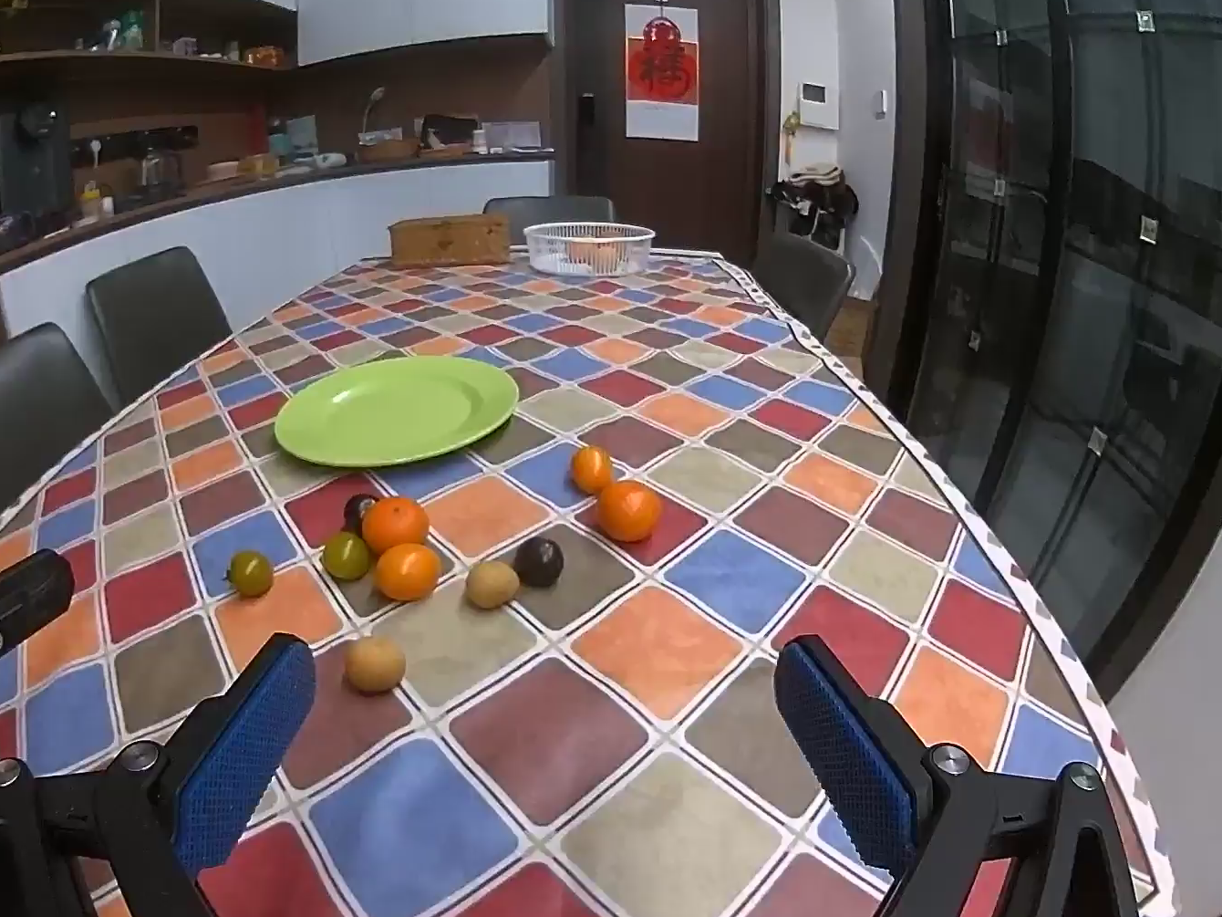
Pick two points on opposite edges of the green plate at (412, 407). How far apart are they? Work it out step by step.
True size ≈ 21.8 cm
Edges: (274, 429), (518, 393)
Size in the image = √((518 − 274)² + (429 − 393)²) = 247 px
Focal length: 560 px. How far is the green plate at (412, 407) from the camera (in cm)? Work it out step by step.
Depth = focal length × true size ÷ size in the image = 560 × 21.8 ÷ 247 = 49.4 cm
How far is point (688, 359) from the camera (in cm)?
62.2
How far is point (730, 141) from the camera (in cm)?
217.6
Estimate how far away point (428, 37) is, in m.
1.636
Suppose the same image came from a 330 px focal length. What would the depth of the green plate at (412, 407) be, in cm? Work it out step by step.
Depth = focal length × true size ÷ size in the image = 330 × 21.8 ÷ 247 = 29.1 cm
